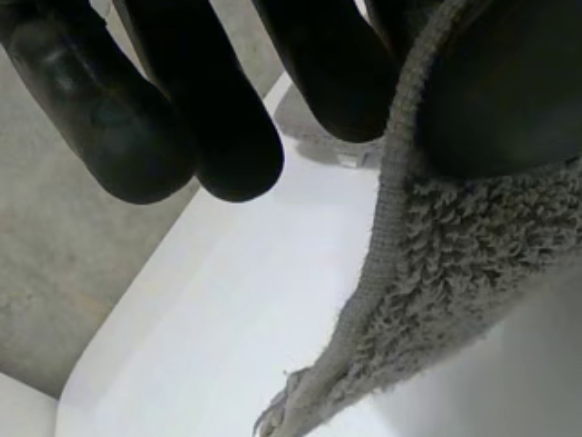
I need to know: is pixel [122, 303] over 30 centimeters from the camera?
Yep
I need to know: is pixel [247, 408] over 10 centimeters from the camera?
Yep
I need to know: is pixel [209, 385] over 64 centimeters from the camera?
Nope
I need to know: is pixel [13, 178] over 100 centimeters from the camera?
Nope
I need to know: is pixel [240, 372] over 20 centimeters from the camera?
Yep
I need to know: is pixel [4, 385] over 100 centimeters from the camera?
Nope
